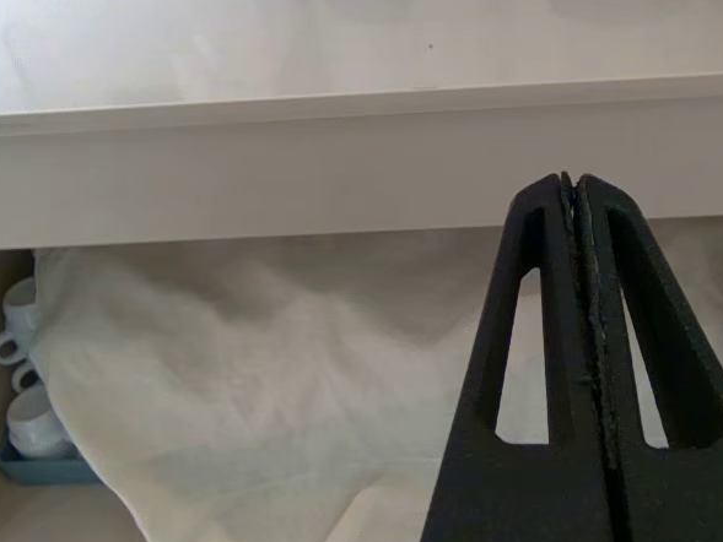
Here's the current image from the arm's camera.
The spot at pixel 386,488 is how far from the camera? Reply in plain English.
78.8 centimeters or so.
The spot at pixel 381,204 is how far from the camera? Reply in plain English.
The camera is 50.2 centimeters from the spot at pixel 381,204.
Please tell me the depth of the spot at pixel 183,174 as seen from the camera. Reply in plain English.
Approximately 51.1 centimeters.
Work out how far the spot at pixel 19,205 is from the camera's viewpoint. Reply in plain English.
Around 55.0 centimeters.
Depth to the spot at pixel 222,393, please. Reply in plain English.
79.8 centimeters or so.
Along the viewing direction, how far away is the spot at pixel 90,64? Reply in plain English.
Maybe 54.0 centimeters.
